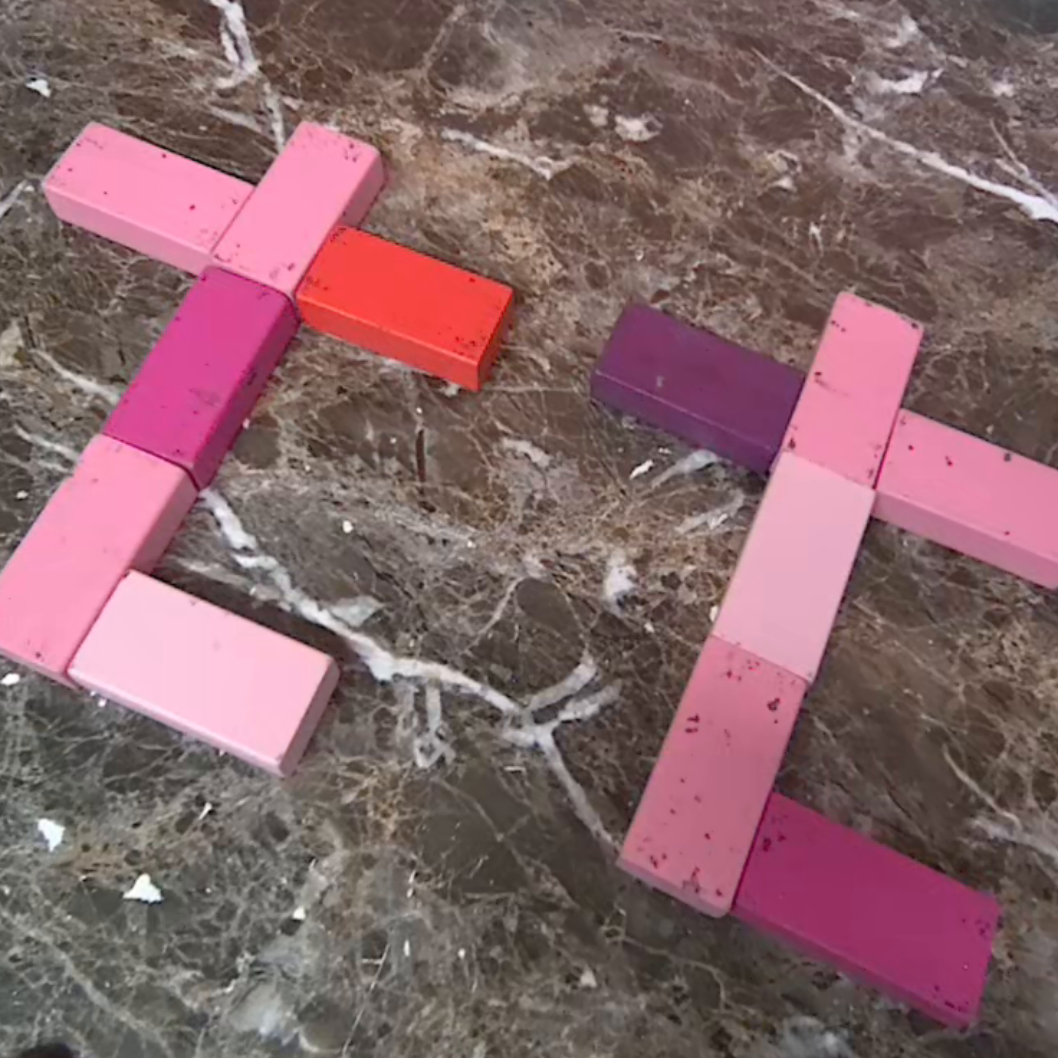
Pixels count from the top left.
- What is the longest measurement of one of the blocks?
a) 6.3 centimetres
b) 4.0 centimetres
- a)
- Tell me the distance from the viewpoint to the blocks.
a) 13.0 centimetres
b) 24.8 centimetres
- b)
